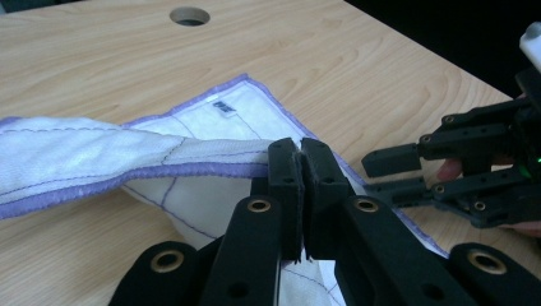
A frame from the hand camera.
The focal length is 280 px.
Input: Work out whether the point at [56, 51] or the point at [527, 142] is the more distant one.
(A) the point at [527, 142]
(B) the point at [56, 51]
Output: B
Input: Work out whether the point at [365, 209] or the point at [124, 98] is the more distant one.
(A) the point at [124, 98]
(B) the point at [365, 209]
Output: A
Input: Work out whether the point at [10, 88] or the point at [274, 205] is the more distant one.
(A) the point at [274, 205]
(B) the point at [10, 88]
Output: B
Input: Give me the range from the camera to the point at [95, 75].
(A) 26.0 cm
(B) 12.4 cm
Output: A
